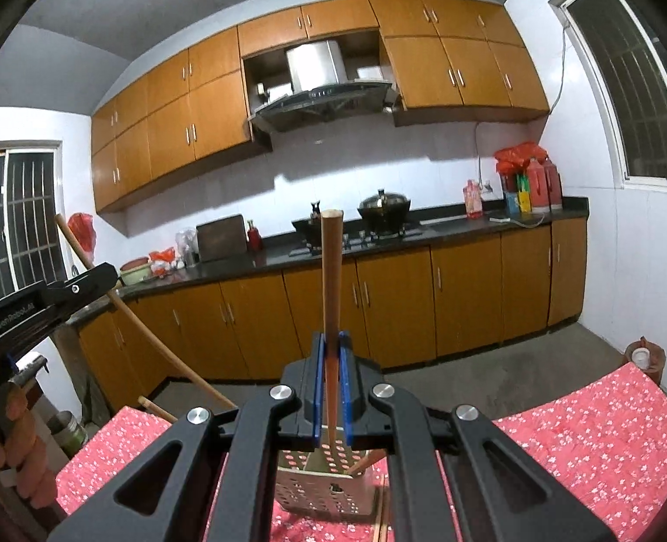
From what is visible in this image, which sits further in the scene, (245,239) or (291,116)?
(245,239)

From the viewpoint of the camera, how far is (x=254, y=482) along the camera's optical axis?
0.043m

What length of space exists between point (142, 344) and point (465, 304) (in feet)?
6.787

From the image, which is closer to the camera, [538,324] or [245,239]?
[538,324]

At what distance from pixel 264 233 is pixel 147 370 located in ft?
4.373

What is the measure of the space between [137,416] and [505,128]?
2.534m

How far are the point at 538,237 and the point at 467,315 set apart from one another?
0.617 m

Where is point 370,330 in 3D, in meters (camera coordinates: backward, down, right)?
(-1.395, 0.317, 0.194)

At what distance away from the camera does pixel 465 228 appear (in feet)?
4.293

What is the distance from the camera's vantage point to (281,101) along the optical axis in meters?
1.246

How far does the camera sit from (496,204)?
166.0 centimetres

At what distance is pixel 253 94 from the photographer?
1.437 meters

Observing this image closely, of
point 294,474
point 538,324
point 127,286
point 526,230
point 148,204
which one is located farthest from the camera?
point 148,204

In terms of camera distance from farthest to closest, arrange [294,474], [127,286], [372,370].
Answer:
[127,286], [294,474], [372,370]

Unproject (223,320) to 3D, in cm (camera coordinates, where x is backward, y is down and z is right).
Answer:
(-145.5, 28.4, -64.0)

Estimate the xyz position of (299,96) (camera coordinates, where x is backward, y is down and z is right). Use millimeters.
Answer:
(-1229, -941, -185)

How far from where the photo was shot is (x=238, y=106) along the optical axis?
1338 mm

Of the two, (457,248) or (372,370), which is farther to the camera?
(457,248)

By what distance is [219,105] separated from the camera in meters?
1.342

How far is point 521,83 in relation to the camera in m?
1.113

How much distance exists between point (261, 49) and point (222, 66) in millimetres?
281

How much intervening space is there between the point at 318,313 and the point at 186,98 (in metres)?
1.655

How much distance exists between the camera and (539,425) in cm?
28.1
